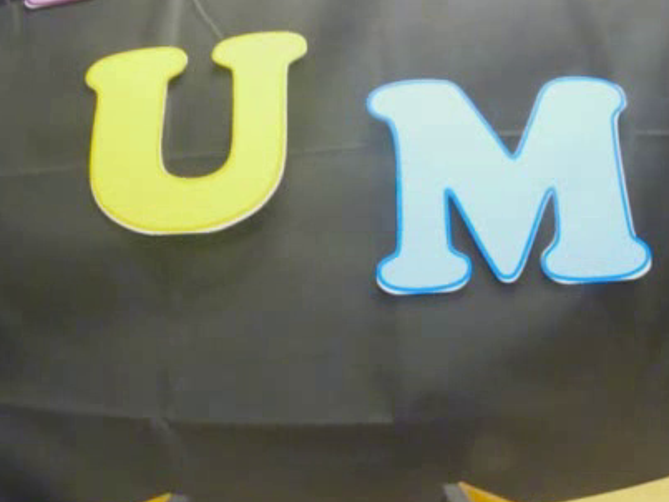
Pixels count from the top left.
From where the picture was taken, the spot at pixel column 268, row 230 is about 28.1 inches away.
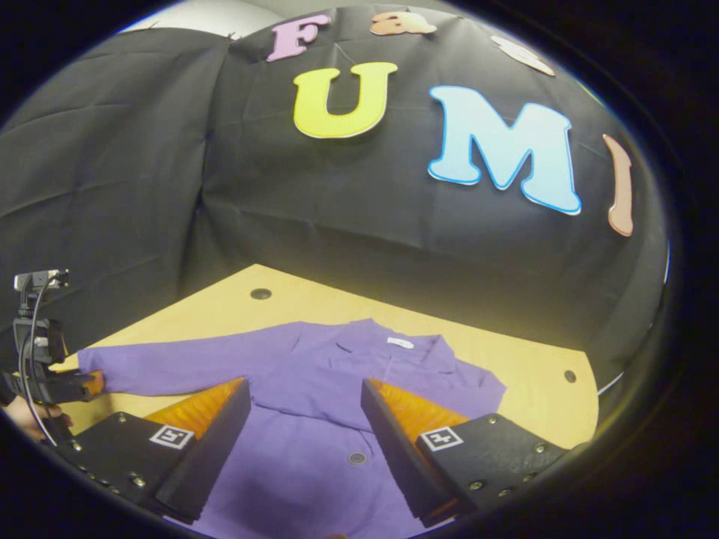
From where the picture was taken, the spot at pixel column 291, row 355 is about 15.3 inches away.
